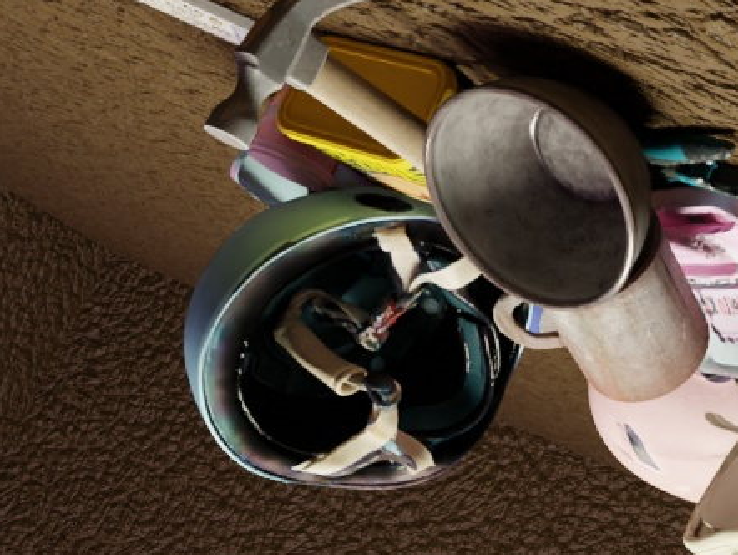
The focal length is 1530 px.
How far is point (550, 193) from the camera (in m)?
0.853
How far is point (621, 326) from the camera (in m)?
0.915
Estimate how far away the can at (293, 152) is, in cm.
112.1
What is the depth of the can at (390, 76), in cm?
101.3
